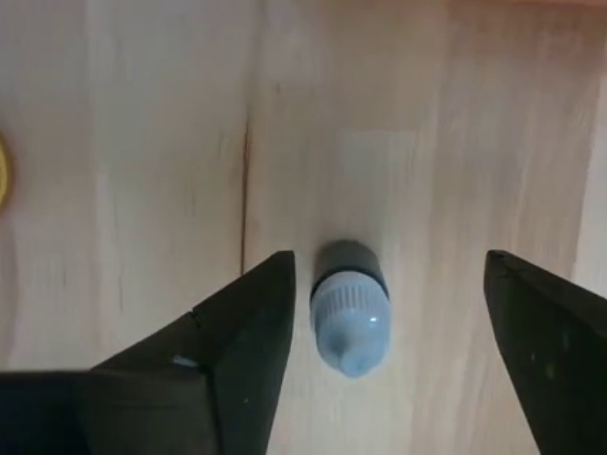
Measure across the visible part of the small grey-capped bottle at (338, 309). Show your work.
Real size ~ 1.7 cm
Edges: (309, 309), (390, 309)
Size in pixels = 390 - 309 = 81 px
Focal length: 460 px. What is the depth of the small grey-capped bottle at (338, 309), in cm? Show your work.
Depth = focal length * real size / size in pixels = 460 * 1.7 / 81 = 9.7 cm
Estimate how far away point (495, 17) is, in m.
0.12
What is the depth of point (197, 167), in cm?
12.2
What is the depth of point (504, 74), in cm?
12.2
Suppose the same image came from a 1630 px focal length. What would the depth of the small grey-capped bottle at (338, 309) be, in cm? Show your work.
Depth = focal length * real size / size in pixels = 1630 * 1.7 / 81 = 34.2 cm
